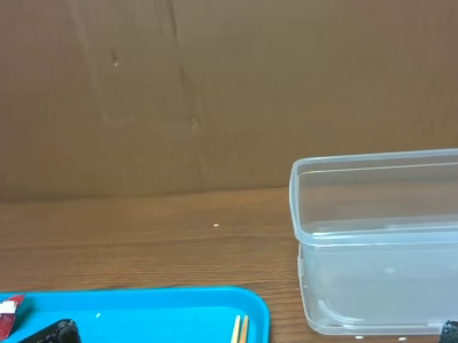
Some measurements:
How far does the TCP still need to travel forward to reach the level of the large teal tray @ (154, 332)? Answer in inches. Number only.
7.9

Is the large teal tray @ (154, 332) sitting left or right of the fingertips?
left

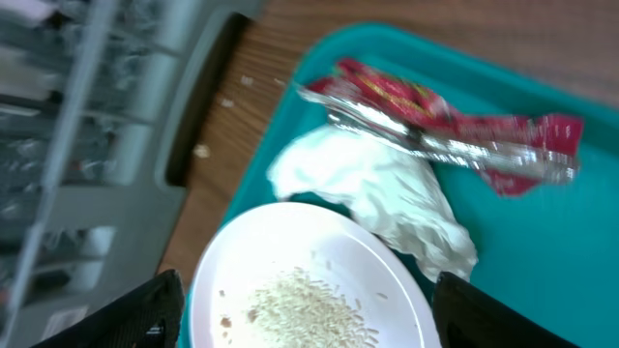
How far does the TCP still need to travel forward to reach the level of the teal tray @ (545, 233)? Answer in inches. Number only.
2.5

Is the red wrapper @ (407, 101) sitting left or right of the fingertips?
right

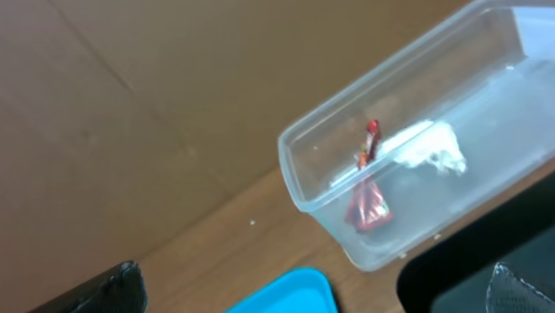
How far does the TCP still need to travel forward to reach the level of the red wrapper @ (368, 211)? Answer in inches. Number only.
7.7

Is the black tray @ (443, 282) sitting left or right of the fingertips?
right

